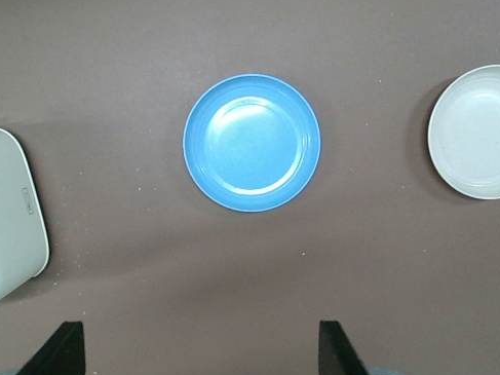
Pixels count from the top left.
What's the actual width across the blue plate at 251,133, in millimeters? 197 mm
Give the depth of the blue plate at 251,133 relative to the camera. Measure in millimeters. 586 mm
